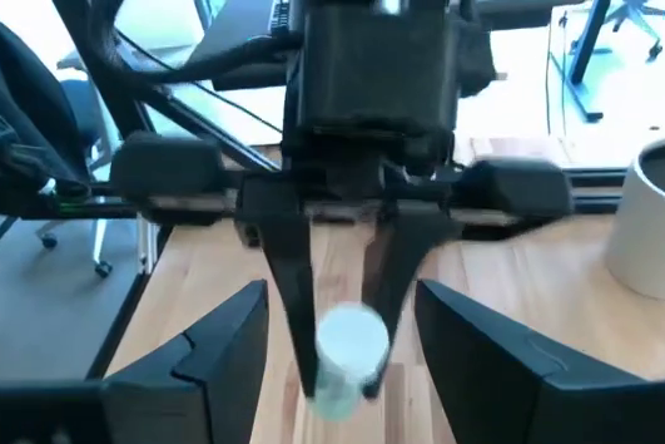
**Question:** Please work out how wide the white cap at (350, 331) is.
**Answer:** Approximately 0.026 meters.

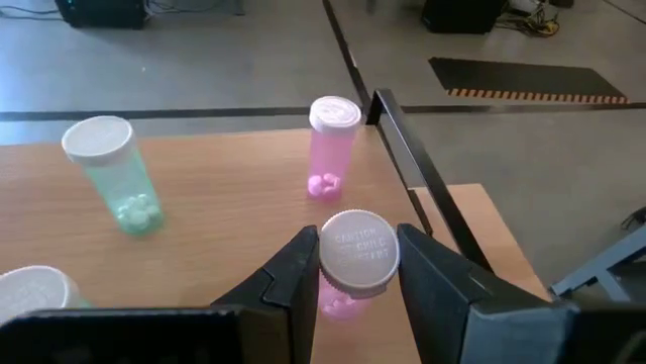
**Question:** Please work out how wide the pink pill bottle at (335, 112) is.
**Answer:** Approximately 0.023 meters.

